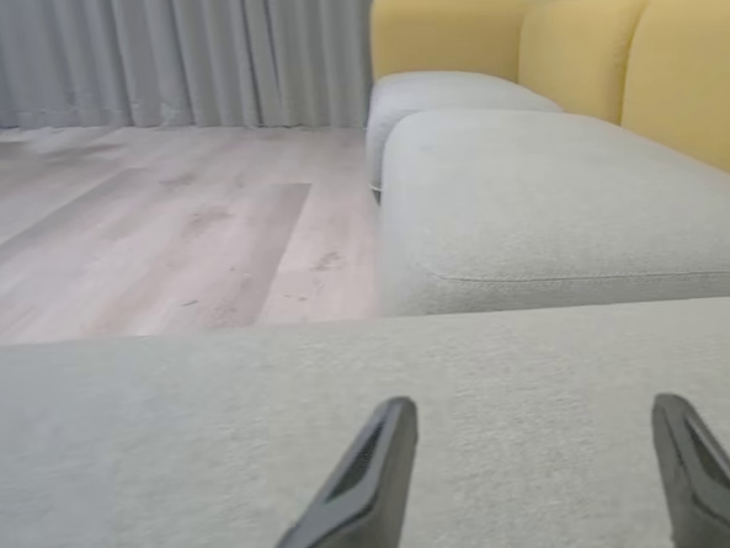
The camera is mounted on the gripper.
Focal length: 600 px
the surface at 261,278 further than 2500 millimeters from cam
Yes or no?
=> no
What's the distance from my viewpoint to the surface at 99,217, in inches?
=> Roughly 80.7 inches.
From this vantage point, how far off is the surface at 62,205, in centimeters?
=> It's roughly 219.5 centimeters from the lens.
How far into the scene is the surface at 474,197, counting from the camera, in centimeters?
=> Somewhere near 71.1 centimeters.
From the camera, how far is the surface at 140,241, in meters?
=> It's roughly 1.792 meters from the lens.
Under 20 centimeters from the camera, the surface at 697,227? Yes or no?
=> no
